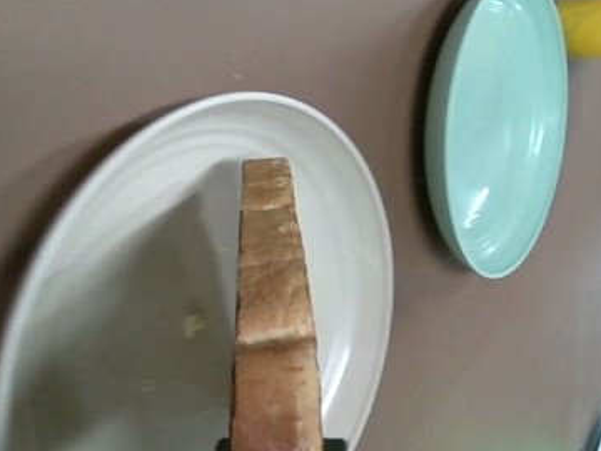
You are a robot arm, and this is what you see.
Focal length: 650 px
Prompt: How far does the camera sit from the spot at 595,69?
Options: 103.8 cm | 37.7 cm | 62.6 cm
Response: 62.6 cm

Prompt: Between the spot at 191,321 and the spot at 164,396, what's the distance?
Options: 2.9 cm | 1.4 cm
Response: 2.9 cm

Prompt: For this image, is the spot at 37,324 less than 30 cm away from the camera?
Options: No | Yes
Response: Yes

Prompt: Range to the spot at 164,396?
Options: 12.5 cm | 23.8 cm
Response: 23.8 cm

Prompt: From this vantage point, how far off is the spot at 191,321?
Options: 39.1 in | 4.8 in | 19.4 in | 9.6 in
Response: 9.6 in

